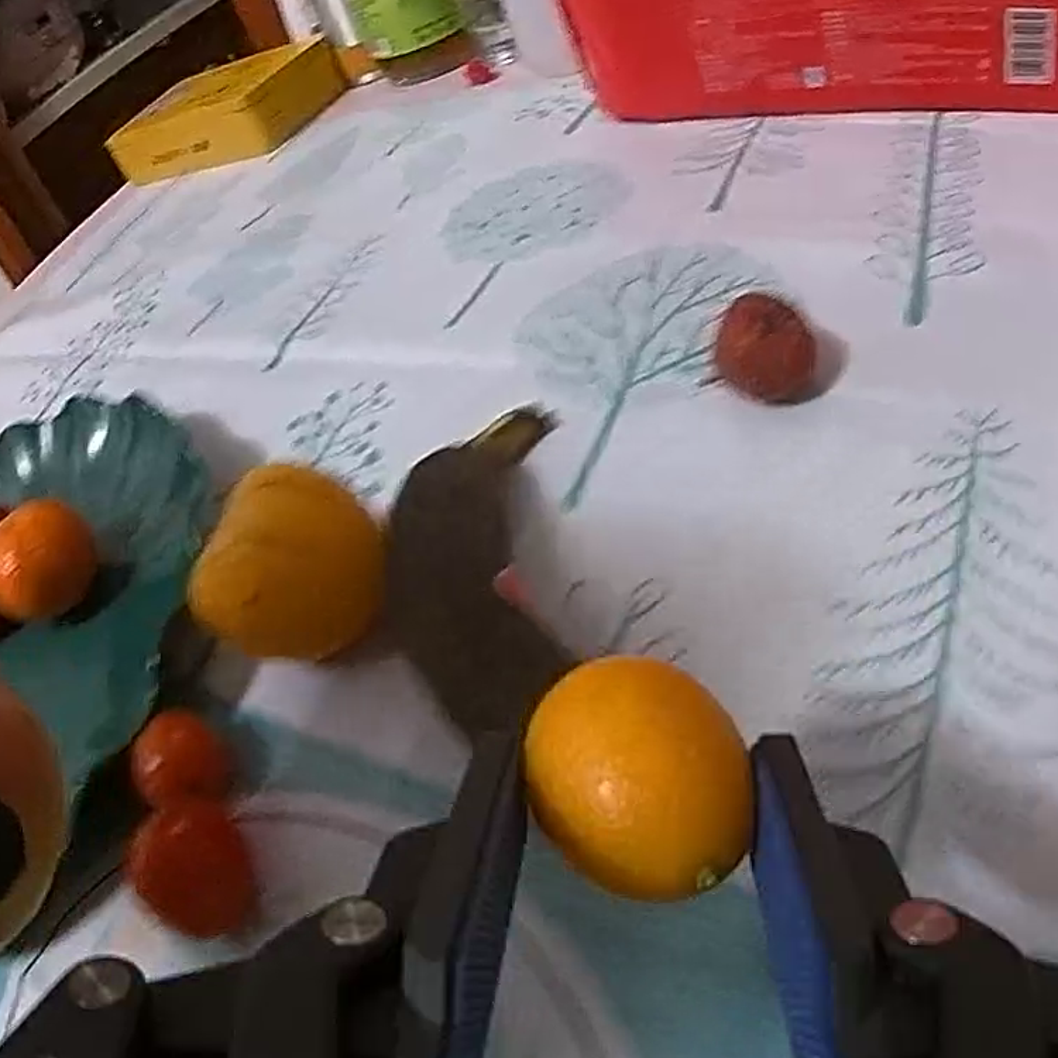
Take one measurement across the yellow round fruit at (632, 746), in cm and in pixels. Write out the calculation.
Real span ≈ 3.4 cm
Edge pixels: (618, 656), (658, 900)
Span in pixels = sqrt((658 - 618)^2 + (900 - 656)^2) = 247 px
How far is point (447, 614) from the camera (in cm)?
19.4
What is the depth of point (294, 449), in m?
0.297
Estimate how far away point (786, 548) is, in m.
0.223
